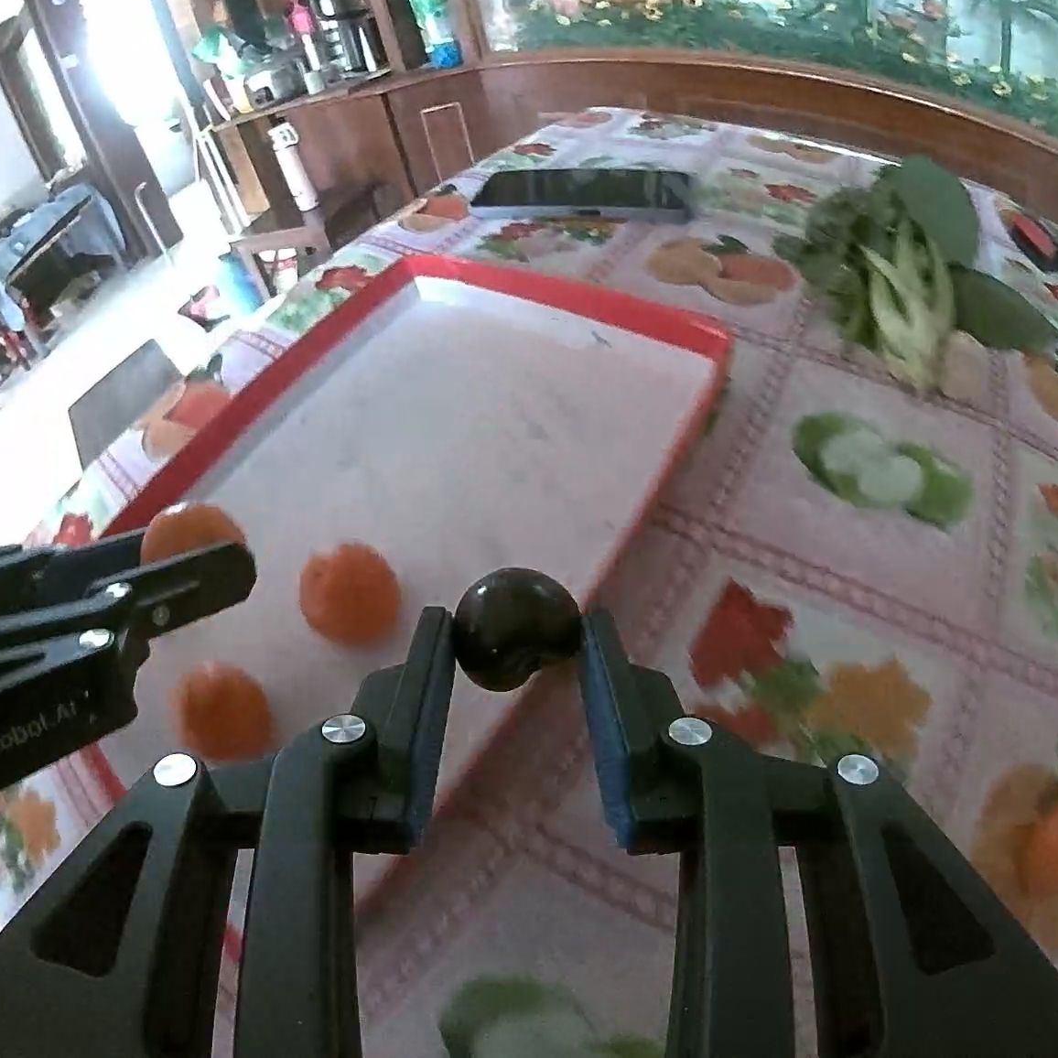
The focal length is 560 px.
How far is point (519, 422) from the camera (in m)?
0.249
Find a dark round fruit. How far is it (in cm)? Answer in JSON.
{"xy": [517, 630], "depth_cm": 11.2}
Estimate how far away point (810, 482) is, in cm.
20.2
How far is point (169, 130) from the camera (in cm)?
307.0
